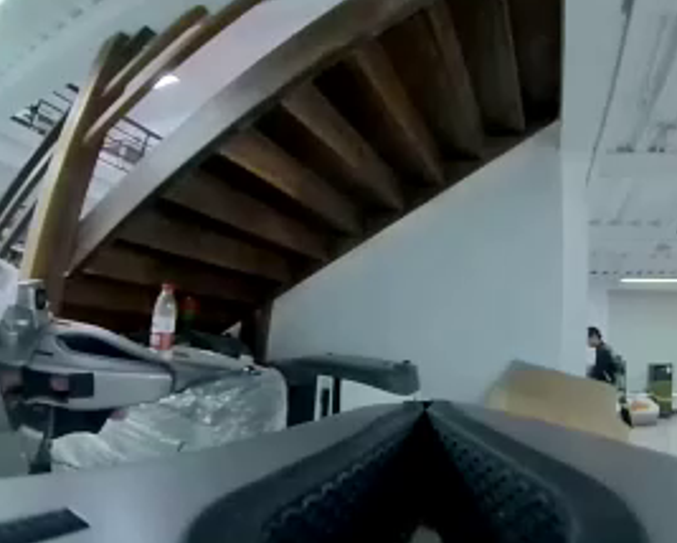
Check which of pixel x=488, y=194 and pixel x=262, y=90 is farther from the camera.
Pixel x=488, y=194

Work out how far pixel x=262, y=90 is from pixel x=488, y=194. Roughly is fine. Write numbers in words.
One hundred thirty-five centimetres

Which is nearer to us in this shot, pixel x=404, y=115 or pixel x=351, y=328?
Pixel x=404, y=115

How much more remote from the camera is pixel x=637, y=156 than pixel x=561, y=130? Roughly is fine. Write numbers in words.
Thirty-seven centimetres

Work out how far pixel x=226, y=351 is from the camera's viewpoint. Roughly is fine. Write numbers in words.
Two hundred six centimetres

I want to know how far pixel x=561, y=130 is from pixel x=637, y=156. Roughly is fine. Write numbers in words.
Ninety-eight centimetres

